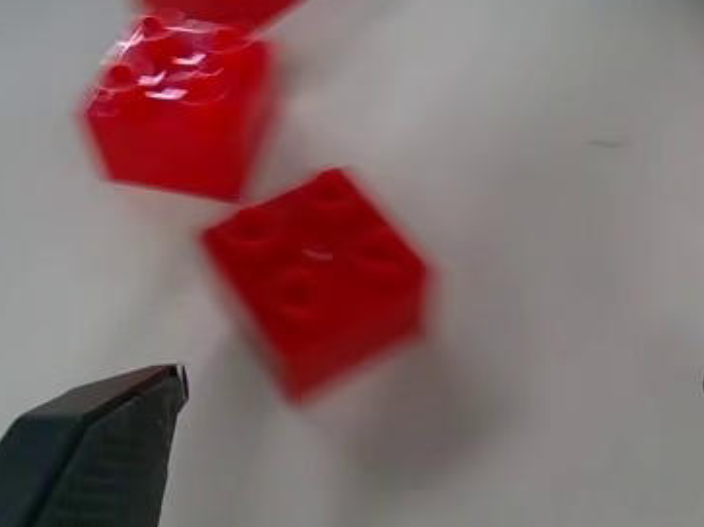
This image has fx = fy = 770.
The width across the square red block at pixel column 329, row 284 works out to 0.033 metres.
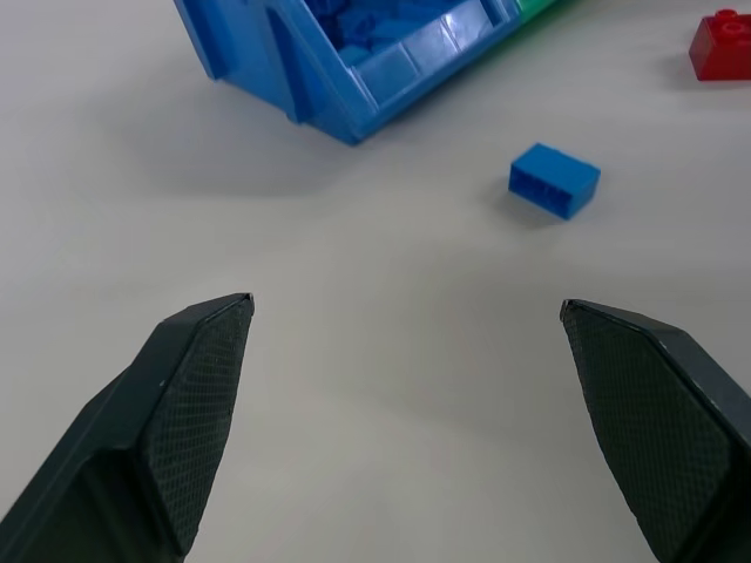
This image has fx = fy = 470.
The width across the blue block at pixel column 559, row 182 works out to 0.025 metres.
